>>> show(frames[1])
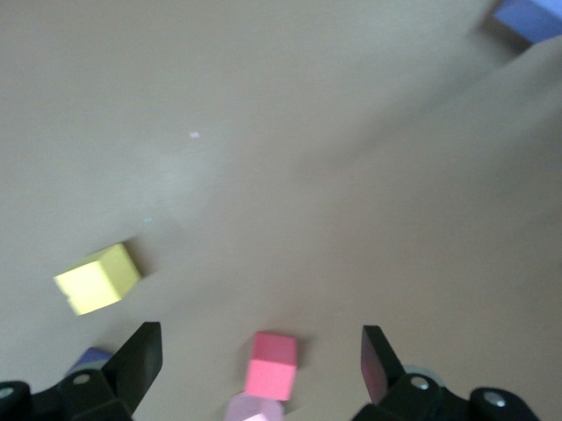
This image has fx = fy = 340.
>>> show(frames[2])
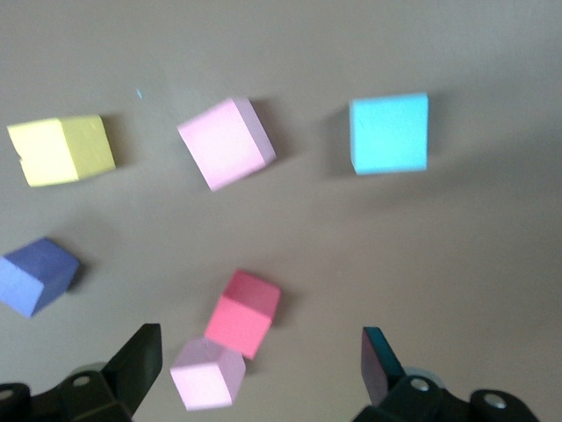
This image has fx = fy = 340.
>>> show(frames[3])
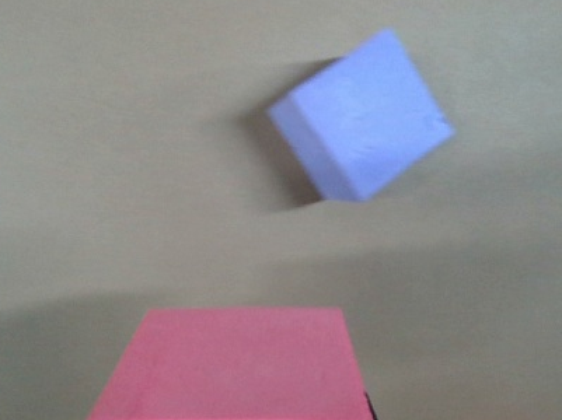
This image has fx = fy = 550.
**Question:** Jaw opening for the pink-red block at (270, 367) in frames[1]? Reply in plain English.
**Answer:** About 6.4cm.

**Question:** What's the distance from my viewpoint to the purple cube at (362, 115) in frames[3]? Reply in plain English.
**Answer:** Around 25.9cm.

